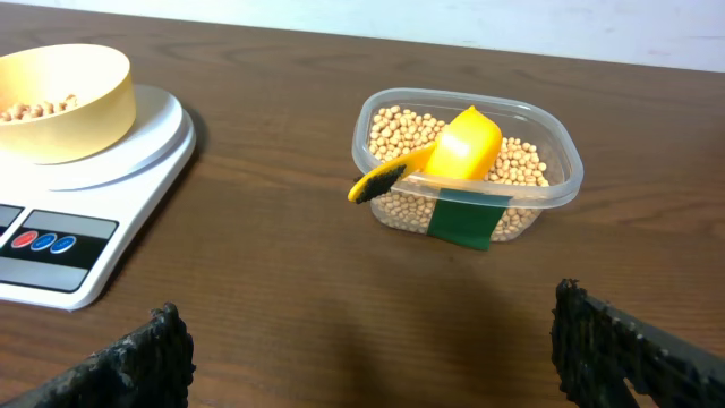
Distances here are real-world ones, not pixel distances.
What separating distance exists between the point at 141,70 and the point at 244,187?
26.6 cm

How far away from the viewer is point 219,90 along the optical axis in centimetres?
43.4

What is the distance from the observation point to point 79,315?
233mm

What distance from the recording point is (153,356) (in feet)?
0.261

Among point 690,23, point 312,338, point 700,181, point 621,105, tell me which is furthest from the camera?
point 690,23

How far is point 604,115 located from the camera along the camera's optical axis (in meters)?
0.441

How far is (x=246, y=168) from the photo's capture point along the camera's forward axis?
13.37 inches

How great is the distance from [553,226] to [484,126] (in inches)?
5.08

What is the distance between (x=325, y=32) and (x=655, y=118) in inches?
18.12

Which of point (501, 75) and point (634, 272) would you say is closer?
point (634, 272)

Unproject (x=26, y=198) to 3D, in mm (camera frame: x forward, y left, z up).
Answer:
(269, 246, 2)

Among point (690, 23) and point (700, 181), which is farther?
point (690, 23)

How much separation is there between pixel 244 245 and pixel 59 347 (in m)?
0.123

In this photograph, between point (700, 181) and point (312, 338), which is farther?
point (700, 181)

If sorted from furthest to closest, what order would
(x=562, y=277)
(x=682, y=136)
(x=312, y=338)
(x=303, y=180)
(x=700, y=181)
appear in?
(x=682, y=136) → (x=700, y=181) → (x=303, y=180) → (x=562, y=277) → (x=312, y=338)

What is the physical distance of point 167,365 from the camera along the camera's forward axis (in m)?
0.084

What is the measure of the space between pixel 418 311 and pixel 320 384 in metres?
0.080

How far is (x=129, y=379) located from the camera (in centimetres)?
7.2

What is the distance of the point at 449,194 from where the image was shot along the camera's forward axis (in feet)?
0.766

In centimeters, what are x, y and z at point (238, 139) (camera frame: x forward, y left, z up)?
(36.9, 12.1, 6.3)

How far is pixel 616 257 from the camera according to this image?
0.290m

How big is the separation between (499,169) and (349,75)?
0.265 m

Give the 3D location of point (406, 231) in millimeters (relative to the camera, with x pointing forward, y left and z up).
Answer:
(297, -38, -24)
